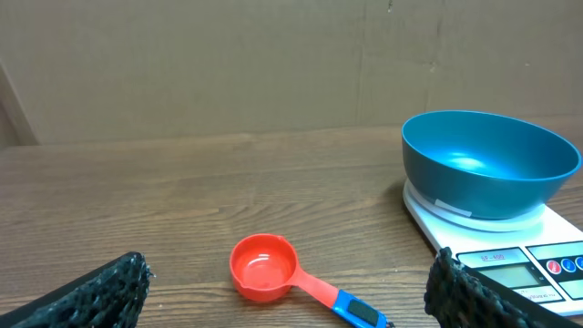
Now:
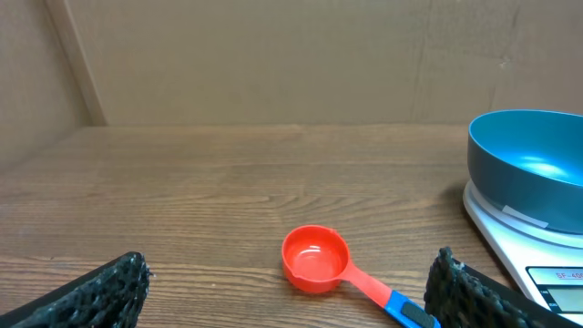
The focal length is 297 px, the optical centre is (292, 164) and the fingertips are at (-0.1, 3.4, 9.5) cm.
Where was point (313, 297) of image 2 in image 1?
[264, 306]
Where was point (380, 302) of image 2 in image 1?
[328, 303]
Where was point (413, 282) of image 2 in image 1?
[359, 280]
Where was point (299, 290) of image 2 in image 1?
[249, 300]
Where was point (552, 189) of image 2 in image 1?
[473, 182]
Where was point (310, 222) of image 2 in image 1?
[259, 231]
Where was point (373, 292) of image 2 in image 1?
[320, 294]
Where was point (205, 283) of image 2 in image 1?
[151, 305]
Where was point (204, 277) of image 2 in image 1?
[150, 299]
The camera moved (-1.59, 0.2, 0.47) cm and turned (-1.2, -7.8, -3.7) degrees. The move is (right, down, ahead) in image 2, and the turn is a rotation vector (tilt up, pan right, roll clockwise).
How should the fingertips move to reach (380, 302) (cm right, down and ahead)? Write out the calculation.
In image 1: (328, 303)
Lens distortion: small
Corrected for the turn = (328, 303) rotated by (1.2, 7.8, 3.7) degrees = (360, 302)
Shift in x = 360 − 380 = -20 px
Pixels from centre = 360 − 292 = 68 px
Depth = (focal length × move right − pixels from centre × move ahead) / shift = (297 × (-1.59) − 68 × 0.47) / (-20) = (-472.23 − 31.96) / (-20) = -504.19 / (-20) = 25.2 cm
Right of the camera = (x − centre x) × depth / focal length = (380 − 292) × 25.2 / 297 = 7.5 cm
Down from the camera = (y − centre y) × depth / focal length = (302 − 164) × 25.2 / 297 = 11.7 cm
From the fingertips = (right, down, depth) − fingertips = (7.5, 11.7, 25.2) − (-0.1, 3.4, 9.5) = (7.6, 8.3, 15.7) cm
Would closing now pinch that exact spot? no
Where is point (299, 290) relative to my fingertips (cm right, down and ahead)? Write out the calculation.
In image 1: (249, 300)
Lens distortion: small
Corrected for the turn = (249, 300) rotated by (1.2, 7.8, 3.7) degrees = (282, 289)
Shift in x = 282 − 299 = -17 px
Pixels from centre = 282 − 292 = -10 px
Depth = (focal length × move right − pixels from centre × move ahead) / shift = (297 × (-1.59) − (-10) × 0.47) / (-17) = (-472.23 − (-4.7)) / (-17) = -467.53 / (-17) = 27.5 cm
Right of the camera = (x − centre x) × depth / focal length = (299 − 292) × 27.5 / 297 = 0.6 cm
Down from the camera = (y − centre y) × depth / focal length = (290 − 164) × 27.5 / 297 = 11.7 cm
From the fingertips = (right, down, depth) − fingertips = (0.6, 11.7, 27.5) − (-0.1, 3.4, 9.5) = (0.7, 8.3, 18.0) cm
Would closing now pinch that exact spot? no
